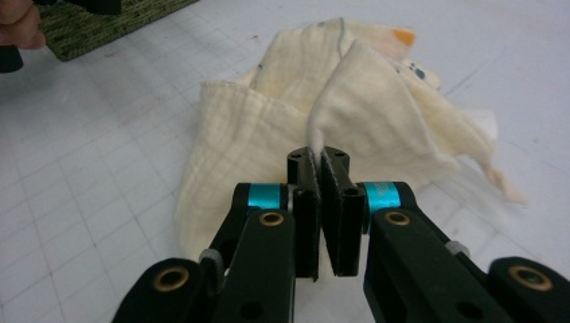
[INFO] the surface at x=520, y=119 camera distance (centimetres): 19.0
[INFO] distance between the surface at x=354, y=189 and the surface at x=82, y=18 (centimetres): 29.9
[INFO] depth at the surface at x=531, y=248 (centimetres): 14.2
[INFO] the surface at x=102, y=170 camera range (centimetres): 19.1
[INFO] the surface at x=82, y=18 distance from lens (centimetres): 25.7
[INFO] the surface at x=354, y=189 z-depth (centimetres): 7.9
